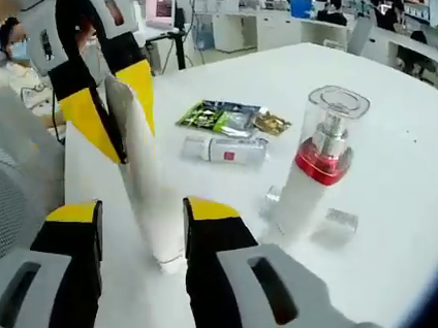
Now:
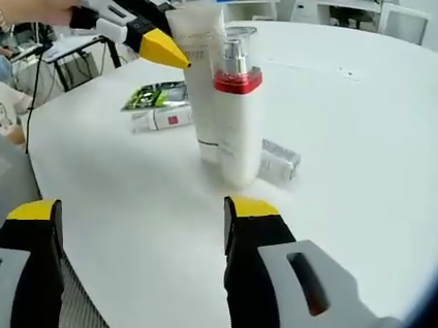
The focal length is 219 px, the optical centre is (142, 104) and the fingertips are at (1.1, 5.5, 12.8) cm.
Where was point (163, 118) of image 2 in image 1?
[219, 150]
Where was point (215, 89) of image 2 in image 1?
[295, 162]
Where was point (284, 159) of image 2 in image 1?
[343, 225]
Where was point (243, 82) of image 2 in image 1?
[329, 166]
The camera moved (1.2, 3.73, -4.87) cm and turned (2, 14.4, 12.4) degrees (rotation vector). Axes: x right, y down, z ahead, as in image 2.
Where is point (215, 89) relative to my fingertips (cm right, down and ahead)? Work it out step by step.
In image 1: (295, 162)
Lens distortion: too large to triangulate
Depth by eye ≈ 18.4 cm
Right of the camera ≈ 6.4 cm
Down from the camera ≈ -1.4 cm
Offset = (right, down, depth) - fingertips = (6.4, -1.4, 18.4) - (1.1, 5.5, 12.8) = (5.3, -6.9, 5.6) cm
Between the fingers? no
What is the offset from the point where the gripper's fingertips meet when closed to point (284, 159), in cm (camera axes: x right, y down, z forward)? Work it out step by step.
In image 1: (343, 225)
Lens distortion: too large to triangulate
Depth by eye ≈ 19.9 cm
Right of the camera ≈ 15.6 cm
Down from the camera ≈ 6.1 cm
Offset = (right, down, depth) - fingertips = (15.6, 6.1, 19.9) - (1.1, 5.5, 12.8) = (14.5, 0.6, 7.1) cm
Between the fingers? no
